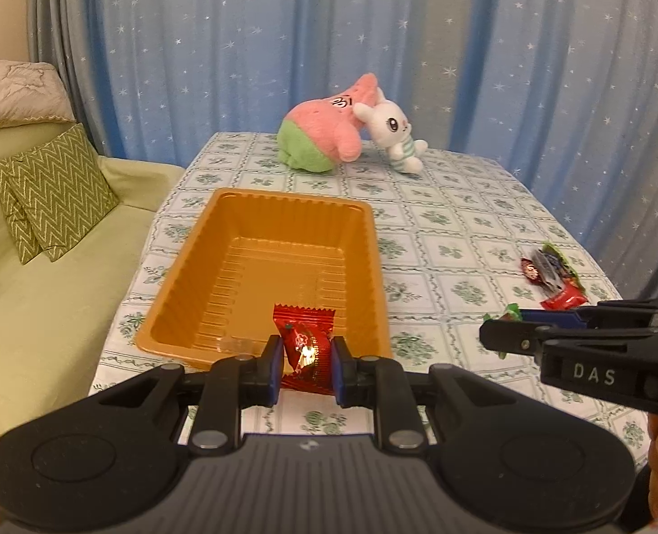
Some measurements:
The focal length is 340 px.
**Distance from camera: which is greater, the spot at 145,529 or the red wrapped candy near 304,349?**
the red wrapped candy near 304,349

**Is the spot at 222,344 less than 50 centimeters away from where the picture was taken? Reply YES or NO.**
YES

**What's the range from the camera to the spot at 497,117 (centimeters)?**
83.4 centimeters

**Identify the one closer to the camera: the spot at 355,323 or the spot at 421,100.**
the spot at 355,323

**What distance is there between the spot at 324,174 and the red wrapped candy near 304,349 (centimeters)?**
54.1 centimeters

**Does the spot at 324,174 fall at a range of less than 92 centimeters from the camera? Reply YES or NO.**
YES

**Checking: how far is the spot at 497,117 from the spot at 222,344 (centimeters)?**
95.3 centimeters

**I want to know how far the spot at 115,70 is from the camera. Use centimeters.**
91.1 centimeters

